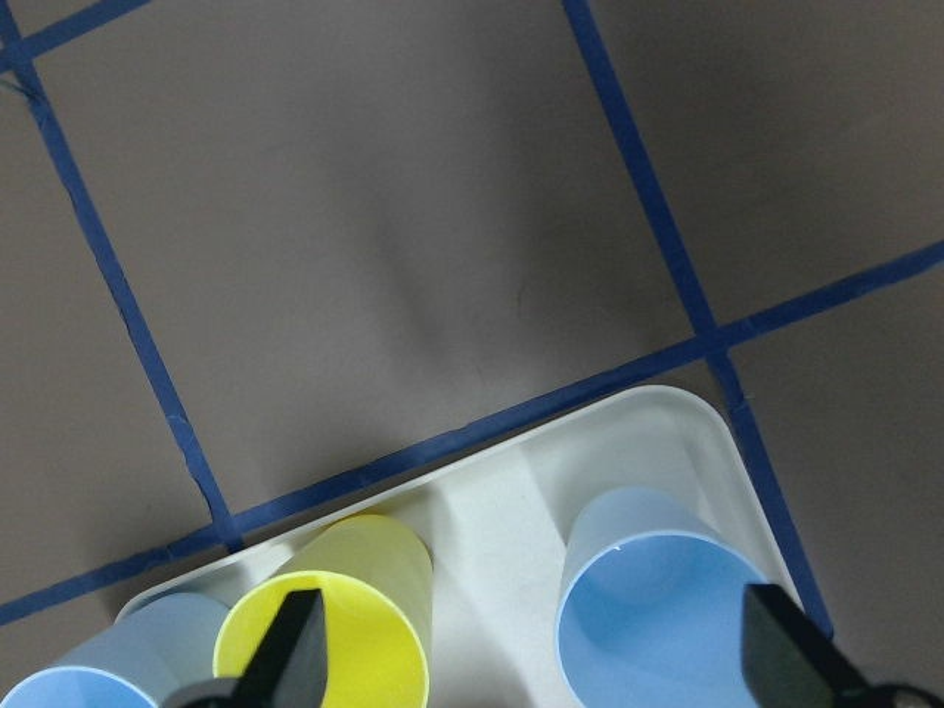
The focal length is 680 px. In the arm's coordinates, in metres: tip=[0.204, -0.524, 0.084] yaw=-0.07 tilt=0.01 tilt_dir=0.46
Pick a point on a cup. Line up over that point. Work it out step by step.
Cup: at (646, 627)
Going straight down, the gripper lands at: (508, 481)
Gap right in the picture ≈ 0.048 m
Gap up in the picture ≈ -0.049 m
Picture right, in the arm's axes = (cos(yaw), sin(yaw)) = (cos(-0.07), sin(-0.07)) = (0.998, -0.070)
Picture up, in the arm's axes = (-sin(yaw), cos(yaw)) = (0.070, 0.998)
Move = gap right * picture right + gap up * picture up = 0.048 * (0.998, -0.070) + (-0.049) * (0.070, 0.998) = (0.044, -0.052) m
Target = tip + move = (0.204, -0.524) + (0.044, -0.052) = (0.248, -0.576) m
Length of the move = sqrt(0.044^2 + (-0.052)^2) = 0.068 m
Lined up to begin with (within 0.02 m)? 0.068 >= 0.02, so no
